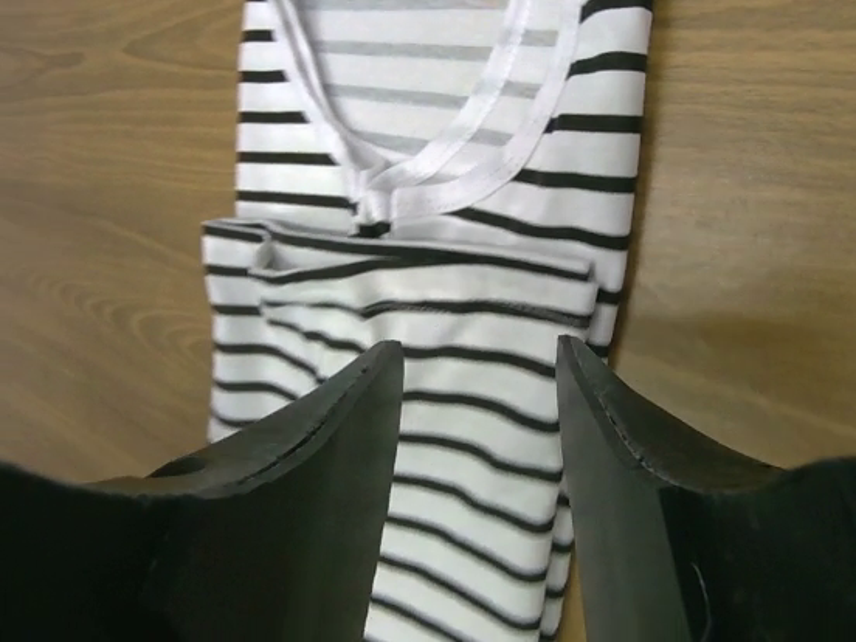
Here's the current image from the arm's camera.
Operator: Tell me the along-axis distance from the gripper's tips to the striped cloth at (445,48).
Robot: That'd be 13.8 cm.
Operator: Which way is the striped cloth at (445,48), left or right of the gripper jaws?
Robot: Going by the photo, left.
